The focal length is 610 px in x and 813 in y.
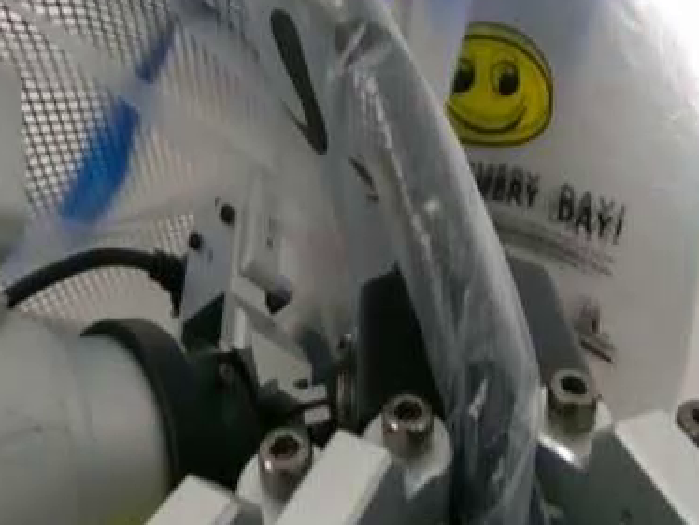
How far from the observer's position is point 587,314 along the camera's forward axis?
412mm

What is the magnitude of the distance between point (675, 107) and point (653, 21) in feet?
0.131

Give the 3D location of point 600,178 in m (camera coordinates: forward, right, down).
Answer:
(0.384, 0.162, -0.040)

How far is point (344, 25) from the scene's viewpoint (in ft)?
0.327

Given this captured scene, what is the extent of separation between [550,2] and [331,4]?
32.8 cm

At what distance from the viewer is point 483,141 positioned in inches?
17.83

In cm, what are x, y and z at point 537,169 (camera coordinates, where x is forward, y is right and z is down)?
(42.5, 13.4, -4.9)

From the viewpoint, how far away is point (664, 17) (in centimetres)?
34.0

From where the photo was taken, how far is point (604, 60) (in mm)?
367

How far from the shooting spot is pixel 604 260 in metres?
0.393

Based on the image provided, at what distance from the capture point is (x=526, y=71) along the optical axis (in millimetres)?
412

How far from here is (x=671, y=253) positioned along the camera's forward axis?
1.158 feet

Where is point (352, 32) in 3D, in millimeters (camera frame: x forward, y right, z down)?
(100, 1, -28)

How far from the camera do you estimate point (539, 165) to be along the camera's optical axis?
0.423 meters
